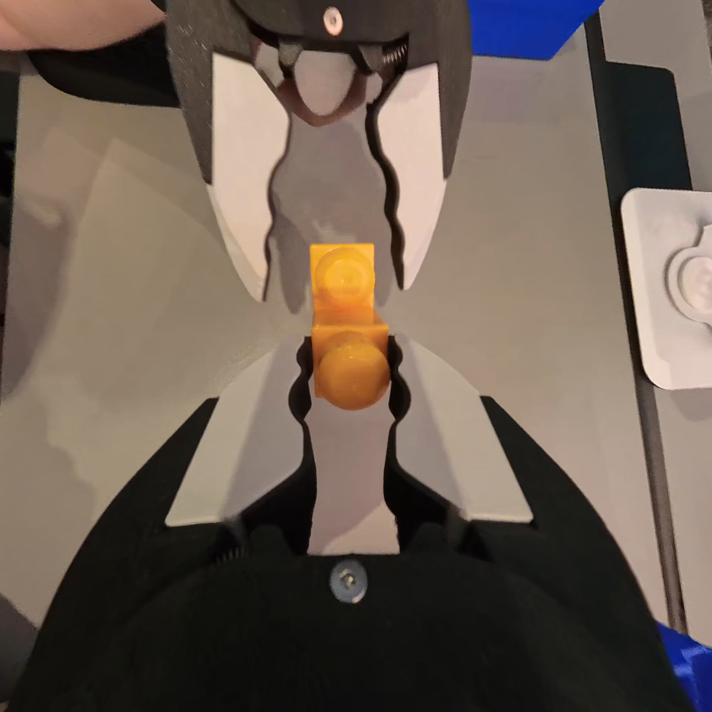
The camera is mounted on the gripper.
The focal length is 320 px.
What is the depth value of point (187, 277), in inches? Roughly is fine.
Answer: Around 11 in
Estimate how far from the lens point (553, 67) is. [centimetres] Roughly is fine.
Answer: Around 37 cm
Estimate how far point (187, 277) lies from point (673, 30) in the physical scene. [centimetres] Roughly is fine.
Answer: Around 66 cm
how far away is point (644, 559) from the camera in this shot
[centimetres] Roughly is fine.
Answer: Around 32 cm
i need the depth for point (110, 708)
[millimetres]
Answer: Around 38 mm
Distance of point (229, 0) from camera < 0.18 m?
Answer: Yes
